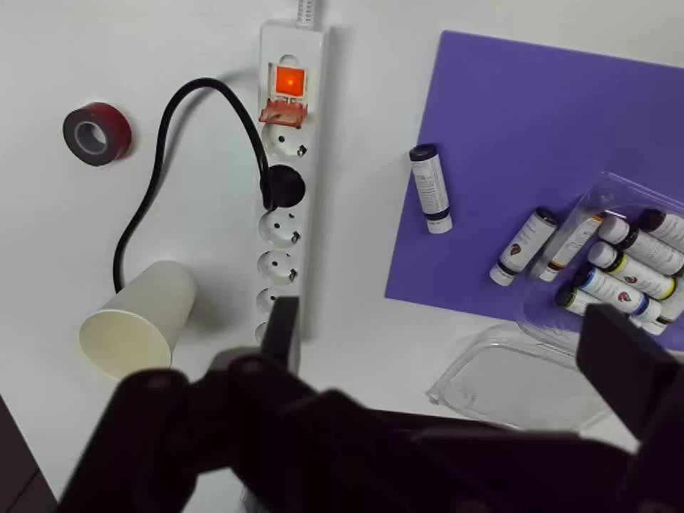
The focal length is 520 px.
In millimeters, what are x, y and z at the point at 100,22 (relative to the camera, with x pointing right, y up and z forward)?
(-200, 195, 437)

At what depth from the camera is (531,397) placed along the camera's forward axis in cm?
58.1

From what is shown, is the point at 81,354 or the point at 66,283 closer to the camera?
the point at 66,283

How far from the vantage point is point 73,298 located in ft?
1.955

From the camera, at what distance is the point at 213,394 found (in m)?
0.113

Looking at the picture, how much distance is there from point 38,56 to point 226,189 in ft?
0.635

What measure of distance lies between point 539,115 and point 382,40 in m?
0.142

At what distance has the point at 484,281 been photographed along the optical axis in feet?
1.699

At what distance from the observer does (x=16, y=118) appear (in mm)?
490

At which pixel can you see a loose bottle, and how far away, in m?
[431,188], 0.449 m

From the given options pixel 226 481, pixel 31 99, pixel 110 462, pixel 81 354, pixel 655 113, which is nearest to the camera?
pixel 110 462

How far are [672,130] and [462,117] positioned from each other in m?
0.169

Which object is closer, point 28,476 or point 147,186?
point 147,186

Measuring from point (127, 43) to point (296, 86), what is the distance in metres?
0.156

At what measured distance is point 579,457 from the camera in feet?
0.299

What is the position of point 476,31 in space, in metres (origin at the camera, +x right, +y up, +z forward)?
(0.104, 0.175, 0.406)

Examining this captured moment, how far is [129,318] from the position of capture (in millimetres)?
459

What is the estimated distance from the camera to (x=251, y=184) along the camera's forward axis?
0.497 metres
